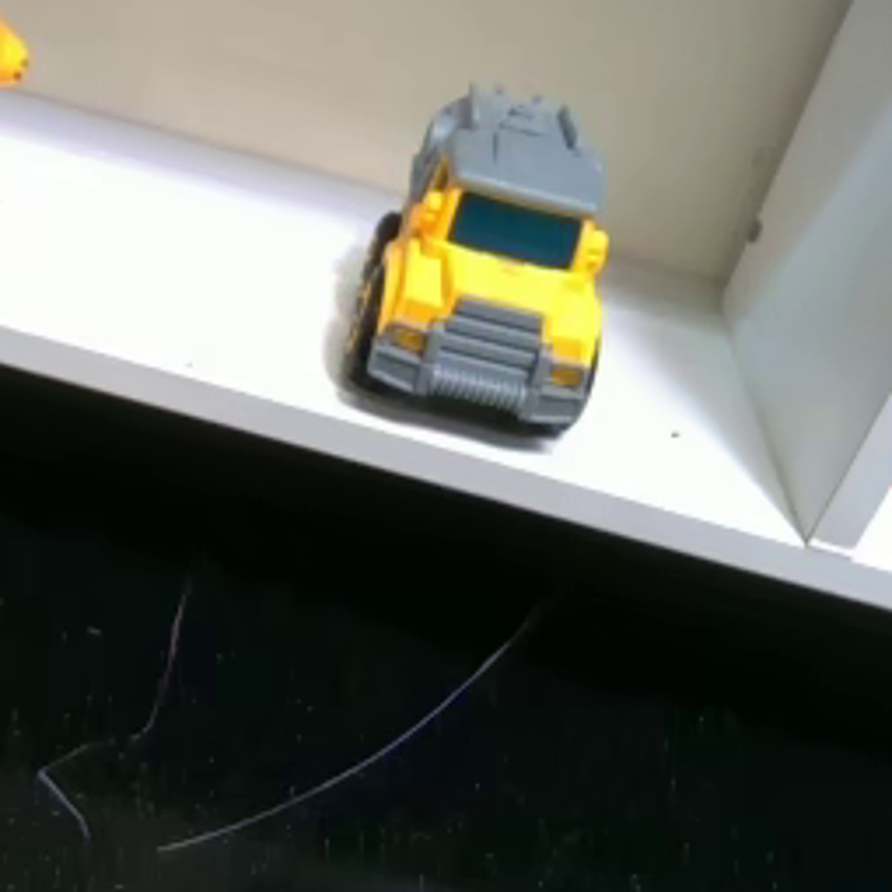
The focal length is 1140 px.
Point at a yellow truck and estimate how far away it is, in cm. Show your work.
Pixel: (480, 295)
Opposite edges: (460, 405), (534, 102)
Size in the image = sqrt((534 - 460)^2 + (405 - 102)^2) = 312 px
Actual size ≈ 7.9 cm
Distance = focal length * actual size / size in the image = 1140 * 7.9 / 312 = 28.9 cm
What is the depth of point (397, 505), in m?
0.447
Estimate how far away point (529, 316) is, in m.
0.278
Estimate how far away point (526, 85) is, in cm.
42.4
